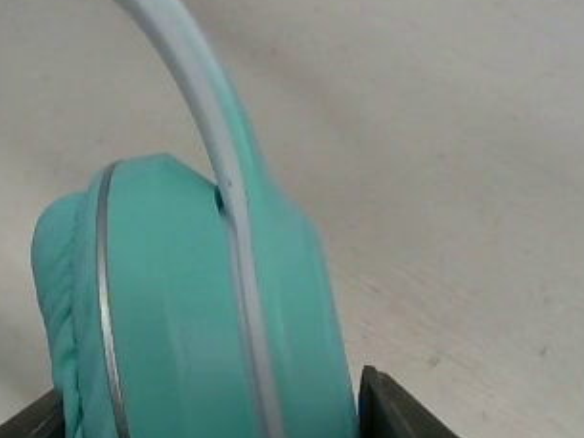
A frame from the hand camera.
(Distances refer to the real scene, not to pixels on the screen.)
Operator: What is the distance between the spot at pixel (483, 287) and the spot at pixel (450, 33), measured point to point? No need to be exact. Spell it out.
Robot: one hundred nineteen millimetres
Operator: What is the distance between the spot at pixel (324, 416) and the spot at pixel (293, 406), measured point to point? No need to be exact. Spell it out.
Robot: six millimetres
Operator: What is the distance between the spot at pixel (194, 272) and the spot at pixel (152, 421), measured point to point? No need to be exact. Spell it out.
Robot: twenty-four millimetres
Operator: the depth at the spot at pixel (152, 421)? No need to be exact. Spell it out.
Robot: one hundred five millimetres
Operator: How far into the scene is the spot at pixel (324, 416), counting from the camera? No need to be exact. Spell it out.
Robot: one hundred fourteen millimetres
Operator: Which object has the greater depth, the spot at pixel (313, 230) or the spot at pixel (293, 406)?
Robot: the spot at pixel (313, 230)
